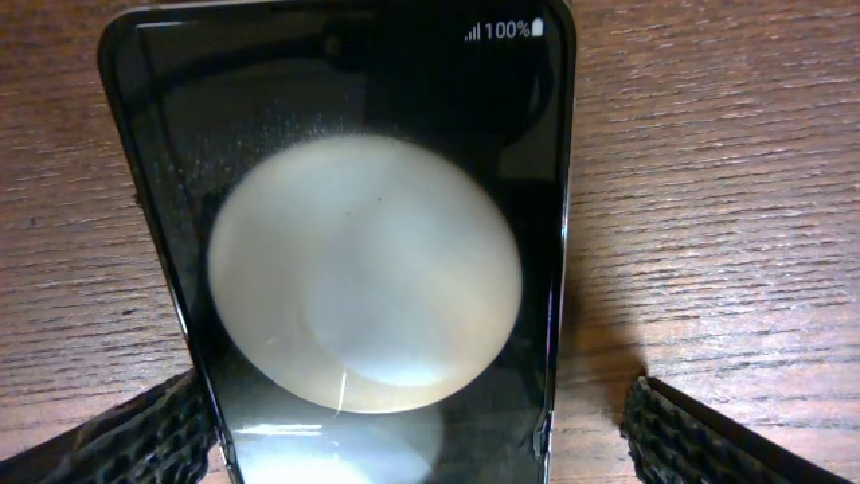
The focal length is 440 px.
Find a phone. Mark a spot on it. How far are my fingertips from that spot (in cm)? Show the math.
Where the fingertips would meet: pixel (426, 397), depth ≈ 9.5 cm
Phone: pixel (239, 79), depth ≈ 6.9 cm
Forward = object depth - fingertip depth = 6.9 - 9.5 = -2.6 cm
Right of the fingertips ≈ -2.9 cm
Down from the fingertips ≈ -6.0 cm
Distance = sqrt(forward^2 + right^2 + down^2) = sqrt((-2.6)^2 + (-2.9)^2 + (-6.0)^2) = 7.2 cm
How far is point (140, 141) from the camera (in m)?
0.073
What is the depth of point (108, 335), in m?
0.092
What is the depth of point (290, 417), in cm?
8.9
